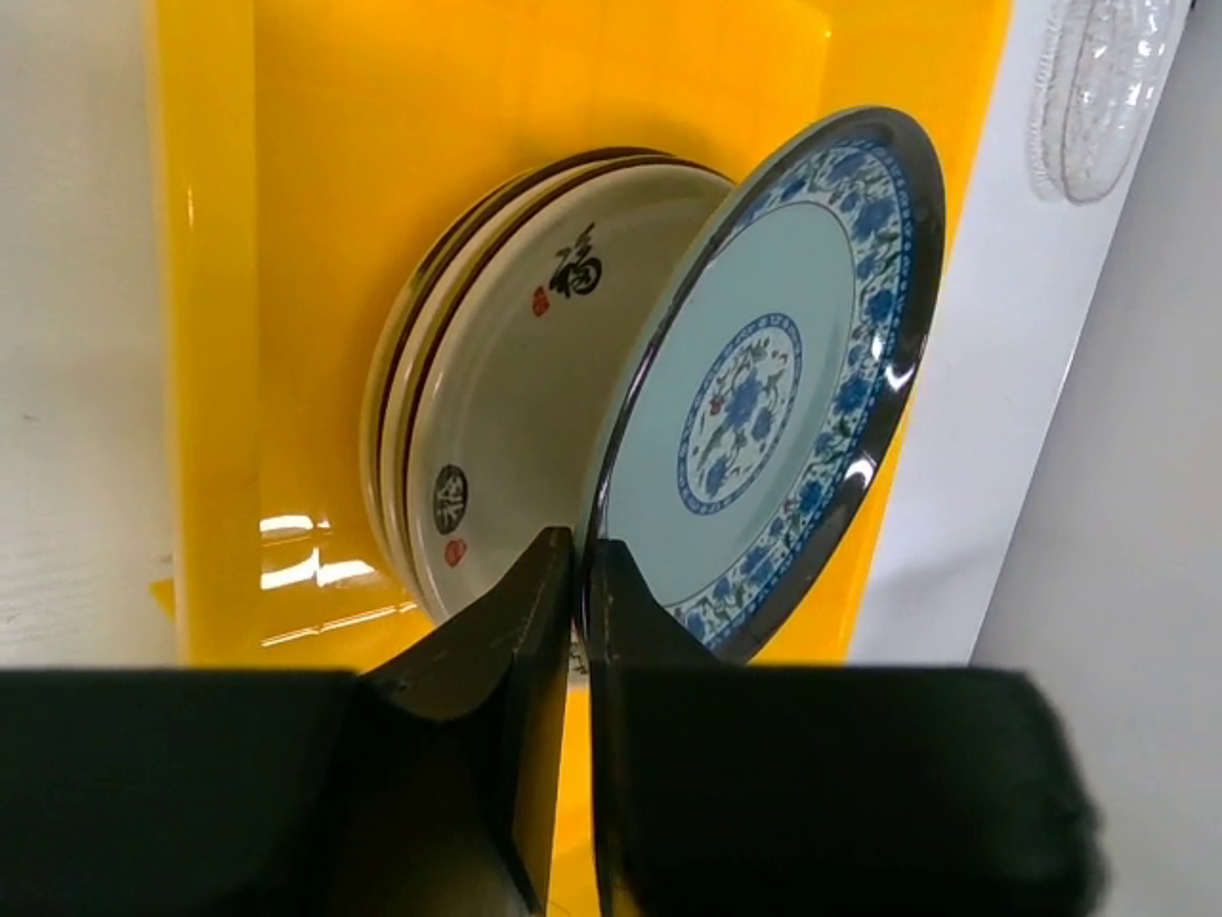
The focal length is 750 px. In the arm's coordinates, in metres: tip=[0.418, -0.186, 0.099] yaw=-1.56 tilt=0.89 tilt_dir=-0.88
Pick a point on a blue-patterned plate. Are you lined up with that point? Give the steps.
Blue-patterned plate: at (766, 390)
Spot straight below the gripper: (473, 494)
Gap right in the image ≈ 0.072 m
Gap up in the image ≈ 0.017 m
Image right, in the arm's axes = (cos(yaw), sin(yaw)) = (cos(-1.56), sin(-1.56)) = (0.011, -1.000)
Image up, in the arm's axes = (-sin(yaw), cos(yaw)) = (1.000, 0.011)
Move = gap right × image right + gap up × image up = 0.072 × (0.011, -1.000) + 0.017 × (1.000, 0.011) = (0.018, -0.072) m
New position = tip + move = (0.418, -0.186) + (0.018, -0.072) = (0.436, -0.258) m
Distance to move = √(0.018² + (-0.072)²) = 0.074 m
Lined up (within 0.02 m)? 0.074 ≥ 0.02, so no
